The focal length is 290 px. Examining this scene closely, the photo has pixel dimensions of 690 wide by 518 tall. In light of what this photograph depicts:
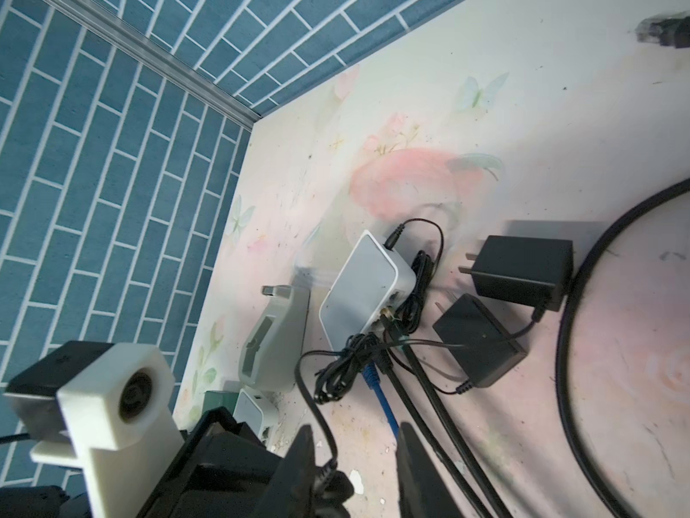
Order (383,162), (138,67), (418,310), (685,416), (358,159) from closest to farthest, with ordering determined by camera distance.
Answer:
1. (685,416)
2. (418,310)
3. (383,162)
4. (358,159)
5. (138,67)

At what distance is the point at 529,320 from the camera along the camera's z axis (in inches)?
7.53

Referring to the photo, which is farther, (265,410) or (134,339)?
(134,339)

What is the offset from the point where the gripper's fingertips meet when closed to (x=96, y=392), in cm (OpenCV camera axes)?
(-9.4, -0.7, 1.7)

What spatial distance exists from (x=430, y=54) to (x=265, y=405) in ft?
1.395

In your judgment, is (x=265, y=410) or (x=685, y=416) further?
(x=265, y=410)

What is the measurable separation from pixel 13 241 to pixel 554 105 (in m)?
0.742

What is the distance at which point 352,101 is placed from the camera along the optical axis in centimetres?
41.4

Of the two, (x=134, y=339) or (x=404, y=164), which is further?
(x=134, y=339)

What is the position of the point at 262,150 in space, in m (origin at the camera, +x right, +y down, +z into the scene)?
(-0.165, -0.204, 0.602)

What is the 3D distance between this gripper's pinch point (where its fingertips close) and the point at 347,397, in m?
0.206

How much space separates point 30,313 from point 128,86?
1.357 feet

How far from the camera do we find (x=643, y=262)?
0.160 m

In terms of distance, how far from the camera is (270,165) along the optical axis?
21.91 inches

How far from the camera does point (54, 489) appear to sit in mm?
166

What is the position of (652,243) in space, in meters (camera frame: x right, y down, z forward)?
(0.173, -0.008, 0.160)

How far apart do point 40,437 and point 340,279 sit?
8.54 inches

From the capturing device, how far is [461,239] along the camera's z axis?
0.791 ft

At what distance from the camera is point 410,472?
0.070 m

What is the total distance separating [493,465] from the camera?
0.600ft

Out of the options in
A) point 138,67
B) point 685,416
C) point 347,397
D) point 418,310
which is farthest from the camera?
point 138,67

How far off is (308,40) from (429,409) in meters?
0.507

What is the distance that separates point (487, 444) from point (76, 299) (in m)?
0.676

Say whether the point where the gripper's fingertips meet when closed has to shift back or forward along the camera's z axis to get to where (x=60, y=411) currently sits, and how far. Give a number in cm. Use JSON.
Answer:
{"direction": "forward", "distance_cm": 1.8}

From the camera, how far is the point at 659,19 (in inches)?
7.08

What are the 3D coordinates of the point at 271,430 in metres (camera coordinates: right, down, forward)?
(-0.087, 0.193, 0.343)

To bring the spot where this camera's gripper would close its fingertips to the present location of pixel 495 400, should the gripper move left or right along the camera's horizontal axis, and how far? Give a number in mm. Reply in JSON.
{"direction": "right", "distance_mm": 101}
